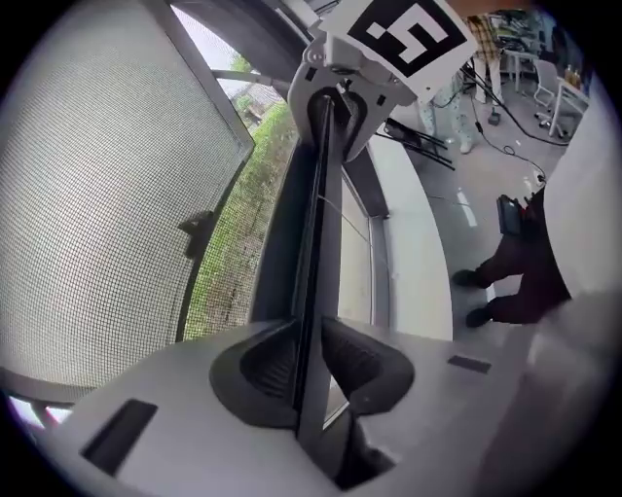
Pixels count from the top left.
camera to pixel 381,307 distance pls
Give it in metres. Roughly 0.642 m from the viewpoint.
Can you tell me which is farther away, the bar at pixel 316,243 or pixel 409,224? Pixel 409,224 is the more distant one.
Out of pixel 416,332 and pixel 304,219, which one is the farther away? It's pixel 416,332.
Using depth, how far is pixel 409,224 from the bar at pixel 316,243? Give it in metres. Just about 0.837 m.
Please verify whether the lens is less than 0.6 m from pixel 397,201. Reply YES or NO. NO
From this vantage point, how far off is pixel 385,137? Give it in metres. Around 1.029 m.
